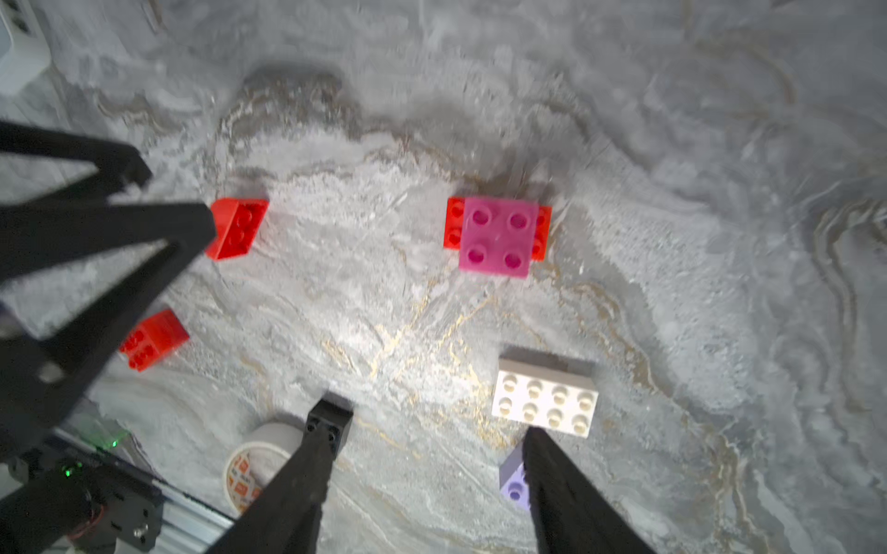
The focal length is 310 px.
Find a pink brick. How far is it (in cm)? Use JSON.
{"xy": [500, 222], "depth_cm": 13.7}
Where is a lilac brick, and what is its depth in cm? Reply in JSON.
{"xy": [513, 479], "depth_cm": 22.2}
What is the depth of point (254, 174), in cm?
23.9
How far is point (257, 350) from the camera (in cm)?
26.8
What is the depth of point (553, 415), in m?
0.204
